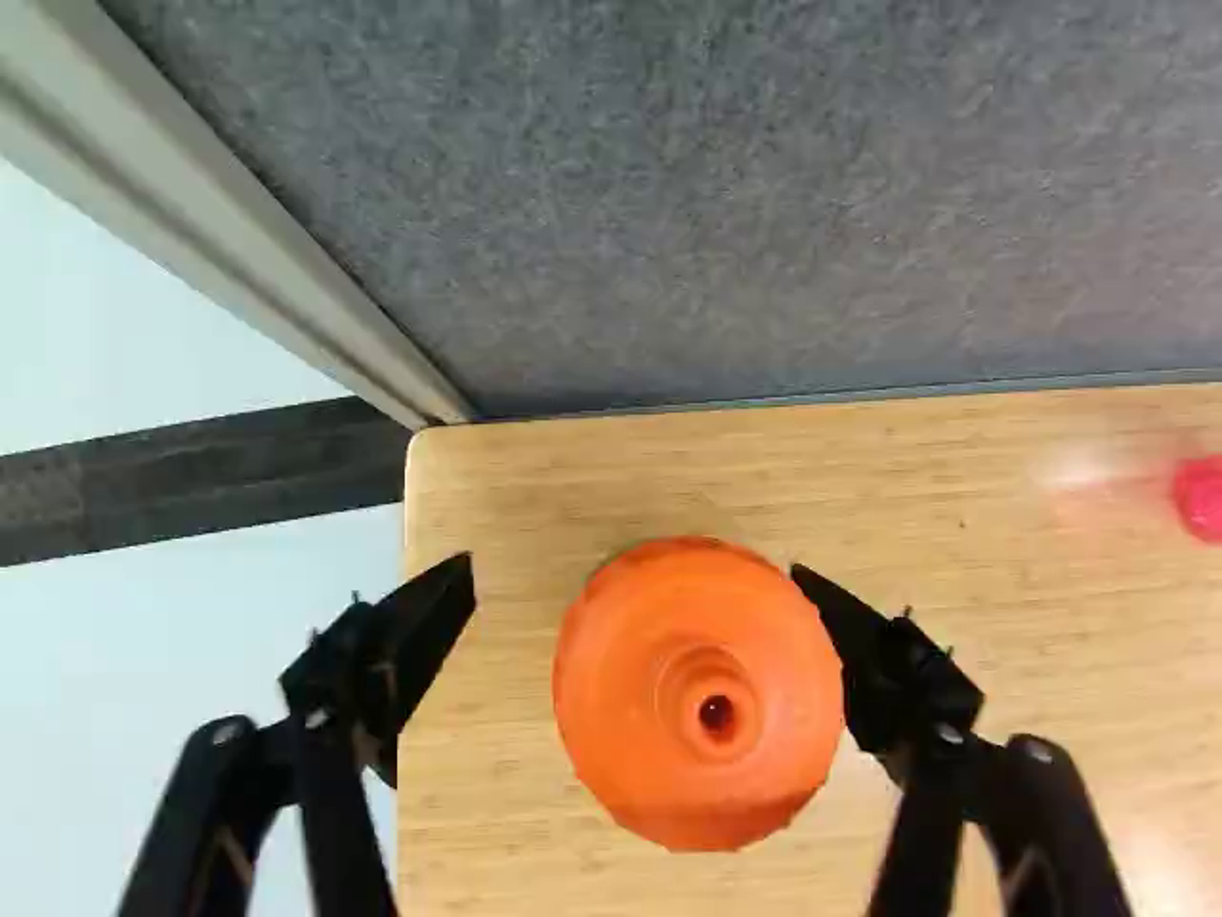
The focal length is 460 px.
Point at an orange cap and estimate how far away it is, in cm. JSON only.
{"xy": [697, 702], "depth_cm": 8.9}
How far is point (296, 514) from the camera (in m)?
0.98
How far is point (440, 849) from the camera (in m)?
0.27
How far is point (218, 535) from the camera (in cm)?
97.0
